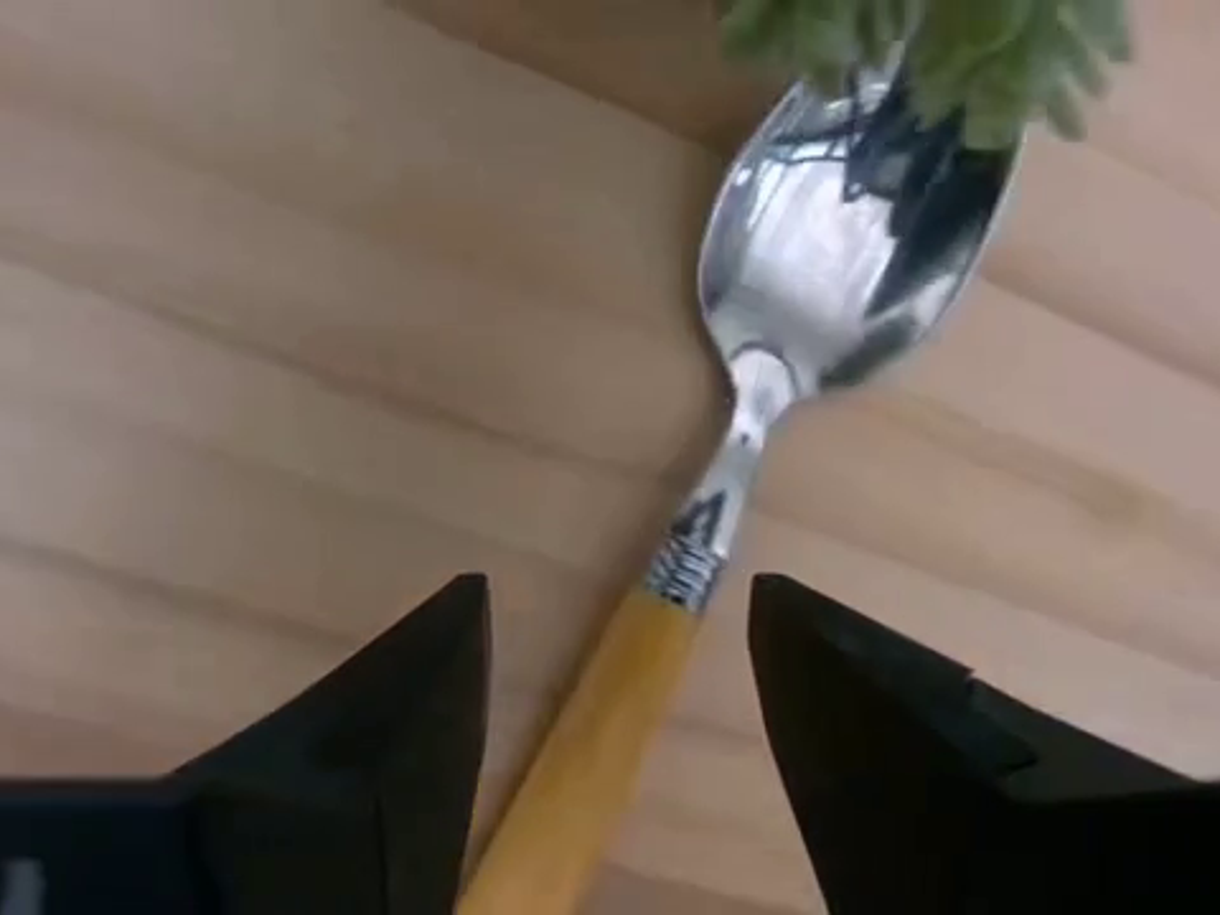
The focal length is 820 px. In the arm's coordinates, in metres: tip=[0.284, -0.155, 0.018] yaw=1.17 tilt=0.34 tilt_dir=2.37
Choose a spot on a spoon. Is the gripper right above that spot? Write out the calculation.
Spoon: pixel (832, 250)
Where the gripper would land: (597, 565)
Error right in the picture: about 0.035 m
Error up in the picture: about 0.050 m
Picture right, in the arm's axes = (cos(yaw), sin(yaw)) = (cos(1.17), sin(1.17)) = (0.390, 0.921)
Picture up, in the arm's axes = (-sin(yaw), cos(yaw)) = (-0.921, 0.390)
Move = error right * picture right + error up * picture up = 0.035 * (0.390, 0.921) + 0.050 * (-0.921, 0.390) = (-0.032, 0.052) m
Goal = tip + move = (0.284, -0.155) + (-0.032, 0.052) = (0.252, -0.103) m
Distance to move = sqrt((-0.032)^2 + 0.052^2) = 0.061 m
Lined up (within 0.02 m)? 0.061 >= 0.02, so no
